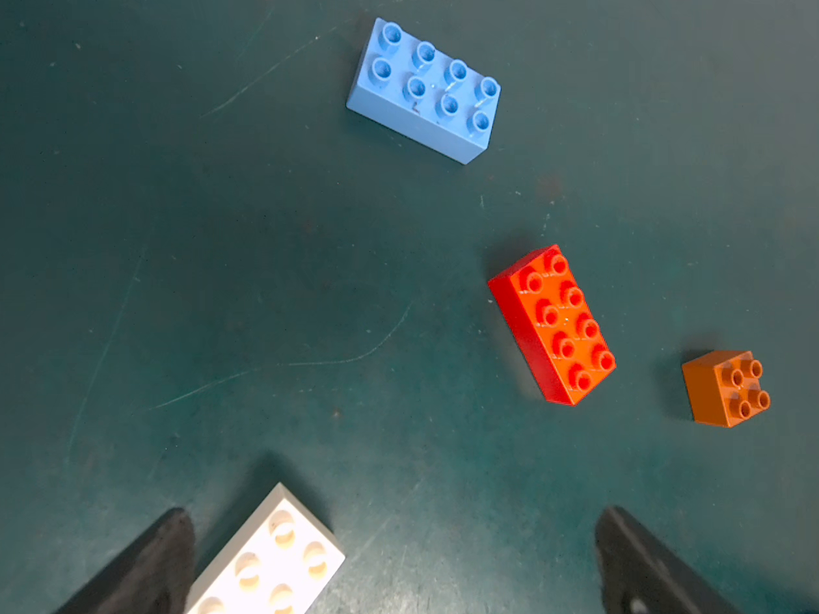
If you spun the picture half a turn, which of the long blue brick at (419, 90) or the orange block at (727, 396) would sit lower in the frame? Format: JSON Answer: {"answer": "the long blue brick"}
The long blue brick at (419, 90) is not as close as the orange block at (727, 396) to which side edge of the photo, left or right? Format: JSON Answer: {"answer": "right"}
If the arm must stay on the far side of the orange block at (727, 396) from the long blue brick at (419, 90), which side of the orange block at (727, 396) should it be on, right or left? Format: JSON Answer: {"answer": "right"}
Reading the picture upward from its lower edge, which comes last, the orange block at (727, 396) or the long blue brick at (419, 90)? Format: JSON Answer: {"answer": "the long blue brick"}
